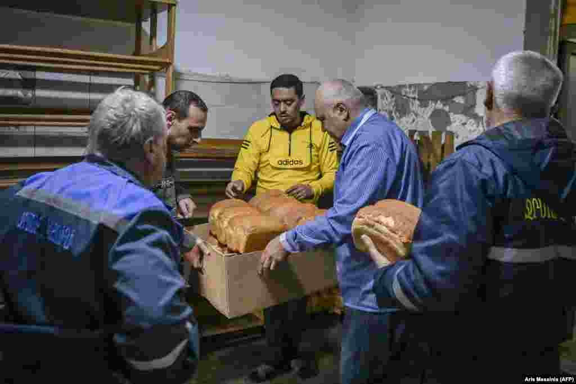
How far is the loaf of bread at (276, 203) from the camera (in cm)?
267.6
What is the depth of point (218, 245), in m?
2.464
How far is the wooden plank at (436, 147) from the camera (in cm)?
387.5
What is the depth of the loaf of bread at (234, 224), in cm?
244.1
